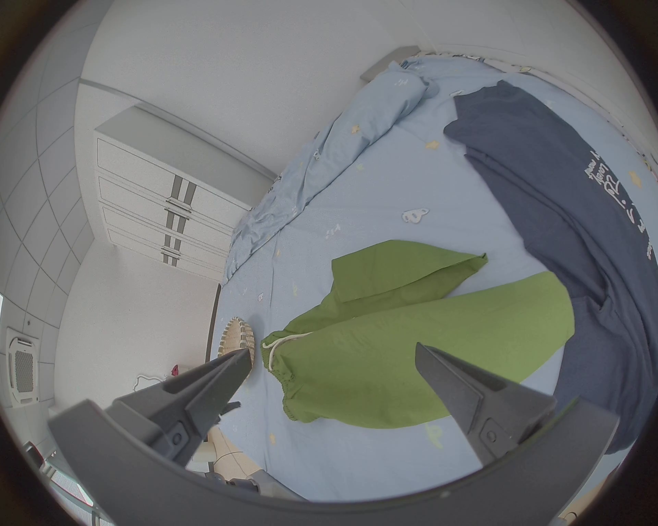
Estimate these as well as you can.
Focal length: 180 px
Query: depth of the point at (355, 370)
Reply in plain English.
Result: The depth is 10.2 inches.
Query: which of the point at (276, 248) and the point at (339, 239) does the camera see from farther away
Reply in plain English.
Result: It's the point at (276, 248).
Query: Is the distance from the camera to the point at (361, 296) smaller than the distance from the camera to the point at (334, 265)?
Result: Yes.
Query: The point at (429, 130) — depth? Reply in plain English.
Result: I'd estimate 13.3 inches.
Query: dist the point at (339, 239) to the point at (361, 296)? Reply in plain English.
Result: About 7.1 inches apart.
Query: is the point at (223, 174) further away than 100 inches from cam
Result: No.
Query: Distance, the point at (334, 265) to the point at (276, 248)? Reply in plain English.
Result: Close to 16.5 inches.
